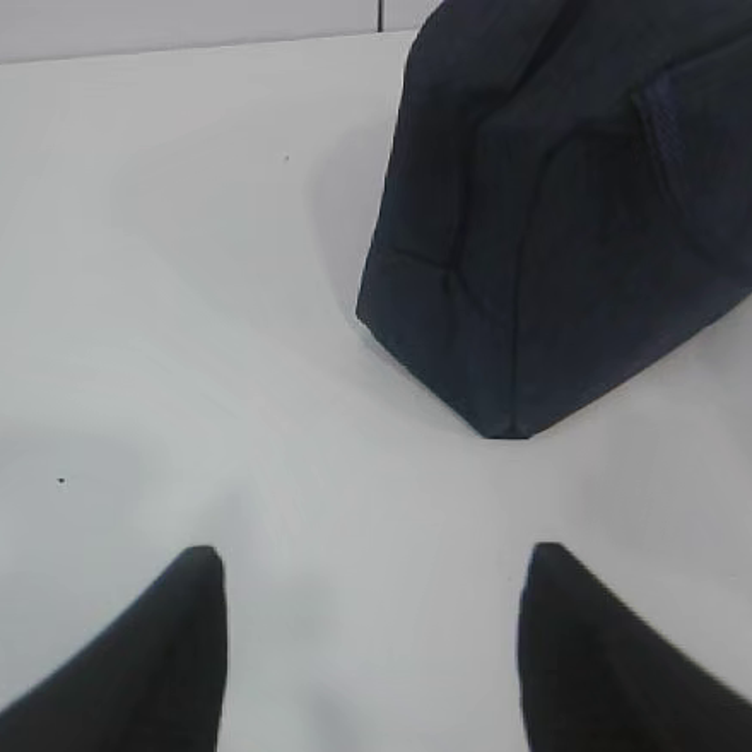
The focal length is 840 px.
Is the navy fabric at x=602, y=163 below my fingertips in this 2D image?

no

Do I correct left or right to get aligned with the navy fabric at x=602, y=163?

right

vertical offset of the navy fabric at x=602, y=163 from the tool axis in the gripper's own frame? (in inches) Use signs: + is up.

1.4

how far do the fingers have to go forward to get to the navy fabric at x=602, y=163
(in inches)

9.8

